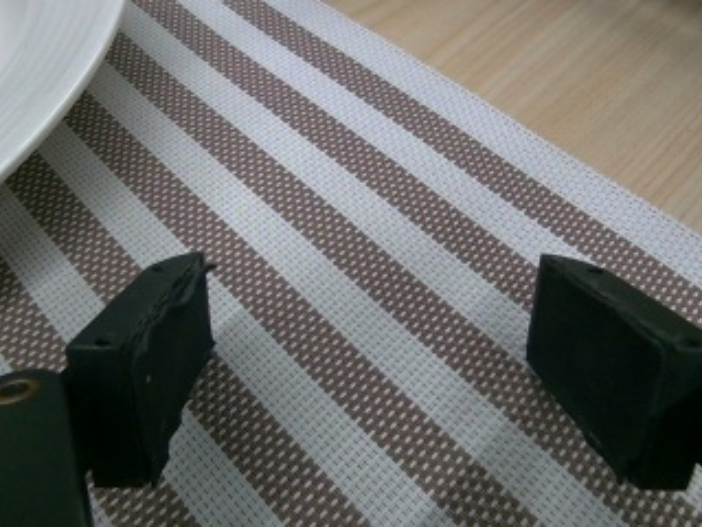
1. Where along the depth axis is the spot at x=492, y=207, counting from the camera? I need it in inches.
4.9 inches.
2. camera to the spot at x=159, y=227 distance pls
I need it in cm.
11.8 centimetres.
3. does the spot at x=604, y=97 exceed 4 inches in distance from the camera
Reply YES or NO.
YES.
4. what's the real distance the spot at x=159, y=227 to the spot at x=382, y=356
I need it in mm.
64 millimetres.
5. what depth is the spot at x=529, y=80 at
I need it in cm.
14.9 centimetres.
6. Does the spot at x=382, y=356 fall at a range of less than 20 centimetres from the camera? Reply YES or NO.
YES.
